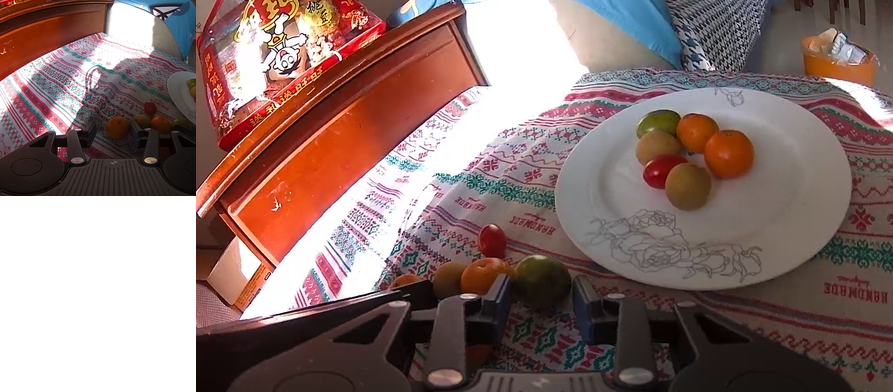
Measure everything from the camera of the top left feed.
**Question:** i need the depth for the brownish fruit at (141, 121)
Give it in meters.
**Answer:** about 0.167 m

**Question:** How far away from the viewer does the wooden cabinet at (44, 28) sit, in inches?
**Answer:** about 9.6 in

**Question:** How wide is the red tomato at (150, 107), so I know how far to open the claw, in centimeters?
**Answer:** about 2.1 cm

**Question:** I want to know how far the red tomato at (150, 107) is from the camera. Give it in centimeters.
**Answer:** about 19.6 cm

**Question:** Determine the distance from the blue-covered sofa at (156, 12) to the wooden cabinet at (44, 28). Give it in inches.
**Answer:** about 13.1 in

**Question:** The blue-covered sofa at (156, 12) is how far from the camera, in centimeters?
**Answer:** about 32.2 cm

